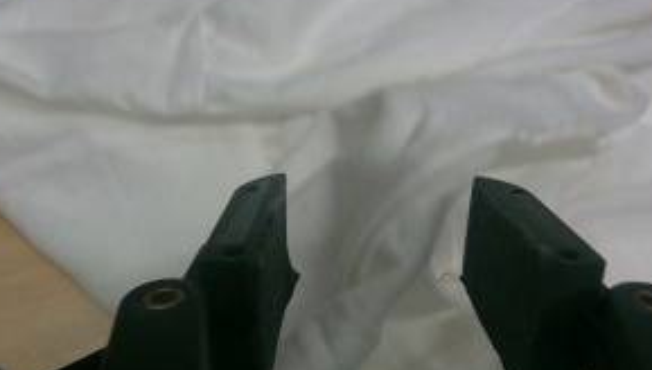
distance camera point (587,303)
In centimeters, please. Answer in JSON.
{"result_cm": 7.2}
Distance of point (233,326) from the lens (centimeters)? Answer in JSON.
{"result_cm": 7.7}
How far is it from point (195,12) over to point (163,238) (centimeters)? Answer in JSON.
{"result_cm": 12.0}
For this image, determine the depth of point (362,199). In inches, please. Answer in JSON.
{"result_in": 7.5}
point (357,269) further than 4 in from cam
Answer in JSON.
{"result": true}
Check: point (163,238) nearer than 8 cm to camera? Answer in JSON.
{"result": false}
